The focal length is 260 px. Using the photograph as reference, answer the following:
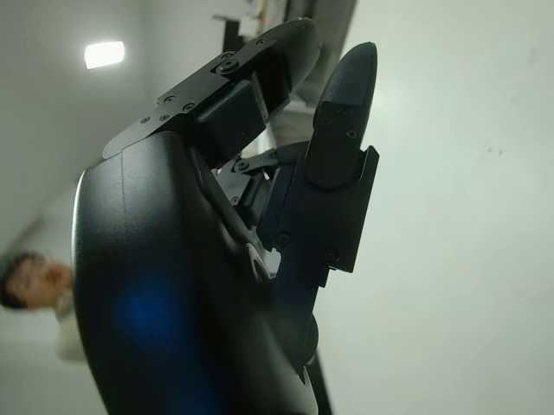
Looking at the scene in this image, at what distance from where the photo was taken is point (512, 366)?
192 millimetres

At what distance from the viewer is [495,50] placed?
8.59 inches

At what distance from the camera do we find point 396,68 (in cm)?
35.0

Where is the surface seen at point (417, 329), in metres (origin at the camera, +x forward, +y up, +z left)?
(0.291, -0.147, -0.167)

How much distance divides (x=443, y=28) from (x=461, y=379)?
0.35 metres

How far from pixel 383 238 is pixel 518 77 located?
22.4 centimetres

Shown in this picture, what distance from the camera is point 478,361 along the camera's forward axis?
220 mm

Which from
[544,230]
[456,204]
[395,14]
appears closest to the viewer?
[544,230]

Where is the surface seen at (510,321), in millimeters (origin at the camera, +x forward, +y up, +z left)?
(198, -95, -189)

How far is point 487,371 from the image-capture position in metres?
0.21

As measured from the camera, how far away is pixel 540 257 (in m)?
0.18

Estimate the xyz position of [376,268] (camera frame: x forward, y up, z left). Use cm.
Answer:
(36.8, -9.7, -15.3)

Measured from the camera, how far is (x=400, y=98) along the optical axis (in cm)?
33.8

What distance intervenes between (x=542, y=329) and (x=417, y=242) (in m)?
0.13

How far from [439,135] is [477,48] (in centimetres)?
8.3

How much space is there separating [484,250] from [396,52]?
27.8 centimetres

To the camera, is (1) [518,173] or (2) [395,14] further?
(2) [395,14]

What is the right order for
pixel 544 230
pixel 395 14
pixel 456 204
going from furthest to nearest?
pixel 395 14
pixel 456 204
pixel 544 230

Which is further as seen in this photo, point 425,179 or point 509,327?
point 425,179

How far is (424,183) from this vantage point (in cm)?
29.1

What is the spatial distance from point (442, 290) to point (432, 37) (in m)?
0.28

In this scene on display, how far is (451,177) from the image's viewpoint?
0.26m

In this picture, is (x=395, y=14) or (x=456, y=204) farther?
(x=395, y=14)
